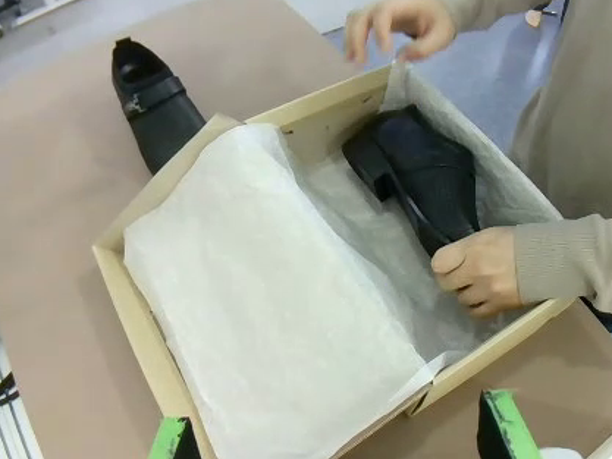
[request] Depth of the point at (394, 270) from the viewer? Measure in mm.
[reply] Around 589 millimeters
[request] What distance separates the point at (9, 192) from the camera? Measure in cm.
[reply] Around 67.5 centimeters
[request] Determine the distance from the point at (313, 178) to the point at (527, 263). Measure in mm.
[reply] Around 306 millimeters
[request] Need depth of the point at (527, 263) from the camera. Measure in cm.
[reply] Around 43.9 centimeters
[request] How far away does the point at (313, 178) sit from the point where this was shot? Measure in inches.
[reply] Around 26.1 inches
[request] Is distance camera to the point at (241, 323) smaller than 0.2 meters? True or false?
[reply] False
